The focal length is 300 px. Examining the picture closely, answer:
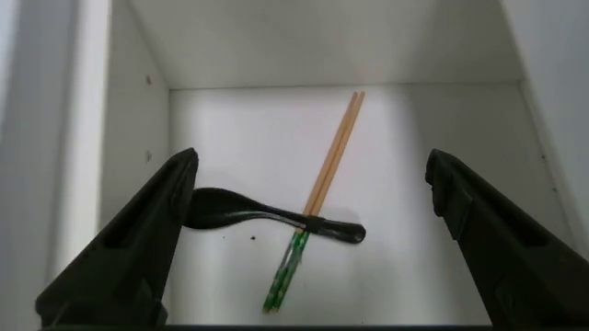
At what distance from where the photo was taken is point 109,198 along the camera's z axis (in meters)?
0.16

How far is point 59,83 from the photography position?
0.15 m

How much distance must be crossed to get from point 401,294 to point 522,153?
0.20 metres

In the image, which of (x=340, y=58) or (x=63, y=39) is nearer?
(x=63, y=39)

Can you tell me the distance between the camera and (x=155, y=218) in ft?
0.27

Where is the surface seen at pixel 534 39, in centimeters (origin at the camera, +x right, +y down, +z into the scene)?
(11.3, -6.0, 13.6)

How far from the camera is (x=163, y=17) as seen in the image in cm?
20.9

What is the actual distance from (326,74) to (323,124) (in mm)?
50

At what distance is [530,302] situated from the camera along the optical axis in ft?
0.22

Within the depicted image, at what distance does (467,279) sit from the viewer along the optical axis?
0.934 feet

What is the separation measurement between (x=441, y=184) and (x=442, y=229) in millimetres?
217

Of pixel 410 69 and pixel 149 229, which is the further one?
pixel 410 69

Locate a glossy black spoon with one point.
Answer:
(267,216)

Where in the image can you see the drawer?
(129, 138)

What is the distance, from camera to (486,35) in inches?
10.15

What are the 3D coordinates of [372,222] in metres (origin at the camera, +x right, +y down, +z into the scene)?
(0.077, 0.056, 0.291)

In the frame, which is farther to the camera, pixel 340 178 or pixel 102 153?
pixel 340 178

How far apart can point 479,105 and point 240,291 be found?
32.2cm

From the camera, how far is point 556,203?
1.003ft
